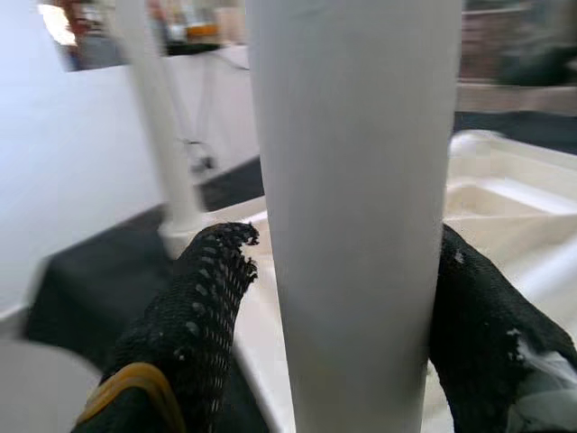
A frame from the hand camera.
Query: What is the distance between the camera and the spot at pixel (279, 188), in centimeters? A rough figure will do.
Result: That's 7 centimeters.
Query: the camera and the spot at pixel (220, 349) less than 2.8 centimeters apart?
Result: no
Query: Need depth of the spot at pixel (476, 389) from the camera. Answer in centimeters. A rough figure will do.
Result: Estimated at 6 centimeters.
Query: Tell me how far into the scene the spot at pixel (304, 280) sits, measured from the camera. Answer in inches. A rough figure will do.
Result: Roughly 3 inches.
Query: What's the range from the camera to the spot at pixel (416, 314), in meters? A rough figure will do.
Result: I'd estimate 0.07 meters.
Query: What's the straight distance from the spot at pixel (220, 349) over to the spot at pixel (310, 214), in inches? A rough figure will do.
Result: I'd say 1 inch.
